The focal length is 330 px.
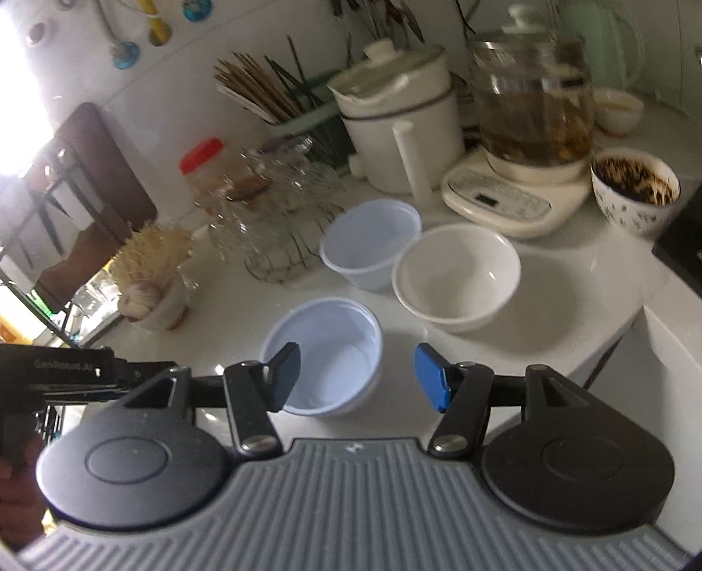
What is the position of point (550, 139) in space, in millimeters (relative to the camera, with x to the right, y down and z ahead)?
(212, -145, 291)

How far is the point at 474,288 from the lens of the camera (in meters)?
0.317

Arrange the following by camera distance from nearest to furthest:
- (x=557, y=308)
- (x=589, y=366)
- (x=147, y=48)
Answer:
(x=589, y=366) → (x=557, y=308) → (x=147, y=48)

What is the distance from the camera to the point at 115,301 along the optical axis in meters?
0.555

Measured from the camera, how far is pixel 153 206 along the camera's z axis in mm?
522

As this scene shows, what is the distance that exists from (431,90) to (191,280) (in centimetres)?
47.7

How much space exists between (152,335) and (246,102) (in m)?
0.405

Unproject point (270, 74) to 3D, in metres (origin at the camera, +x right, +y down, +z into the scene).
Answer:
(-0.152, -0.344, 0.478)

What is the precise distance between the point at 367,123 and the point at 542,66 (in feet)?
0.749

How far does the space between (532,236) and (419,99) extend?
20.8 centimetres

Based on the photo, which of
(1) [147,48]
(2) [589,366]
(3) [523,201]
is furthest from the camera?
(1) [147,48]

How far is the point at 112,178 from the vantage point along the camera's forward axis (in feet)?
1.498

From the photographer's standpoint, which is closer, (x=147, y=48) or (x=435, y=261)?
(x=435, y=261)

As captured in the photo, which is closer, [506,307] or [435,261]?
[506,307]

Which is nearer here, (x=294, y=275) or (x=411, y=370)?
(x=411, y=370)

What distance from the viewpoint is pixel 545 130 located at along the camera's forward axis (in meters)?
0.287

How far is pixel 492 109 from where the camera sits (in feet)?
1.028

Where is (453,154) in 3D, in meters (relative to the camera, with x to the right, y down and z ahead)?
(0.134, -0.163, 0.420)

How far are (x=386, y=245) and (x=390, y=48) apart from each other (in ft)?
0.878

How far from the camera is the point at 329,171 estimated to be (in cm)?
42.7

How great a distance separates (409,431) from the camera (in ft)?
0.801

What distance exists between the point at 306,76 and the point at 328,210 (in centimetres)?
28.5

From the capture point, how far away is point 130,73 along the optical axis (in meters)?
0.402
